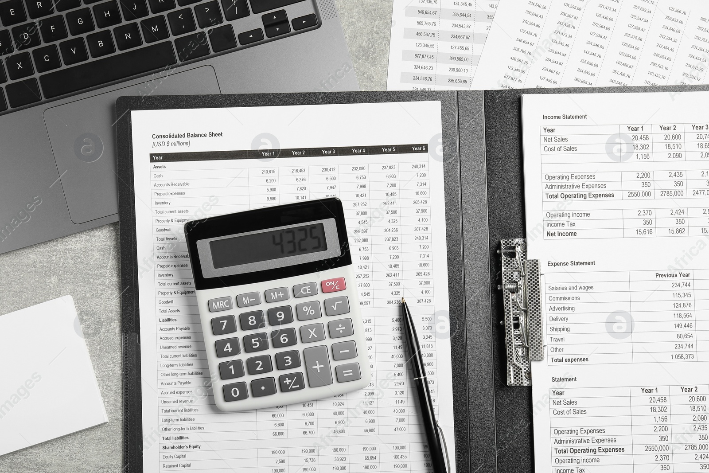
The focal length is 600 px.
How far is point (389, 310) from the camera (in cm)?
41.2
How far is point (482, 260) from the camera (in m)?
0.414
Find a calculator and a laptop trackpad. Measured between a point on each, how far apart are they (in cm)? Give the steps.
Calculator: at (278, 304), depth ≈ 39.0 cm
Laptop trackpad: at (98, 139), depth ≈ 41.3 cm
Offset across the image ≈ 16.9 cm
Depth offset = 41.3 − 39.0 = 2.3 cm
Distance = √(offset across the image² + depth offset²) = √(16.9² + 2.3²) = 17.1 cm
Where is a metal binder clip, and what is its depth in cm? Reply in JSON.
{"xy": [520, 310], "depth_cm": 40.9}
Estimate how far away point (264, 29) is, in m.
0.421
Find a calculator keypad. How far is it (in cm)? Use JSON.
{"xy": [285, 338], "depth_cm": 38.8}
